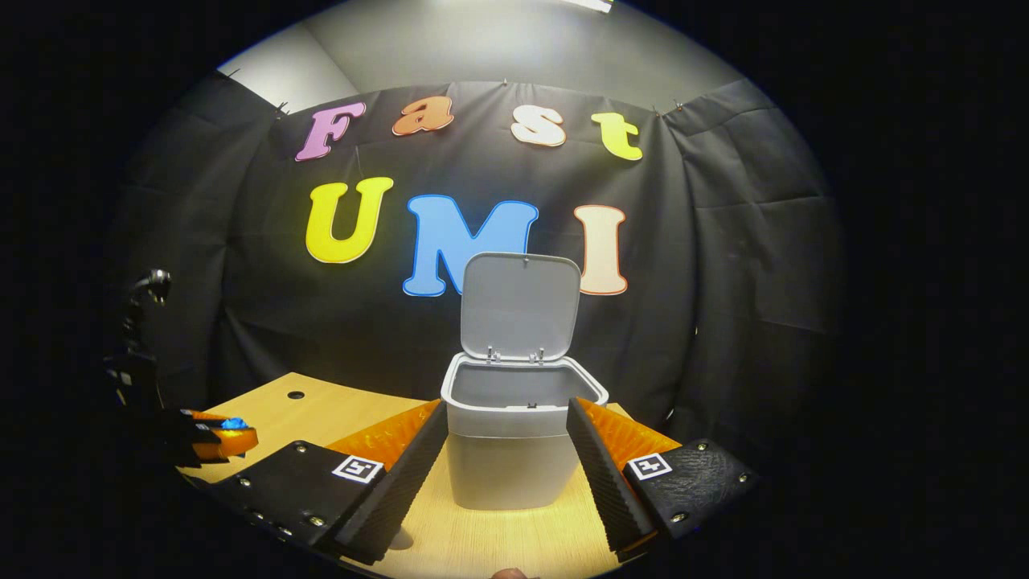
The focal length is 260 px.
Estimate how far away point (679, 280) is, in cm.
72.4
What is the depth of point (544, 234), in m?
0.687
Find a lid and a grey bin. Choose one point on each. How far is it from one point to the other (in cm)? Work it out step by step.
Lid: at (519, 298), depth: about 42.1 cm
Grey bin: at (512, 380), depth: about 44.4 cm
Offset across the image: about 17.1 cm
Depth offset = 44.4 - 42.1 = 2.3 cm
Distance = sqrt(offset across the image^2 + depth offset^2) = sqrt(17.1^2 + 2.3^2) = 17.3 cm
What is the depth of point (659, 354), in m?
0.737
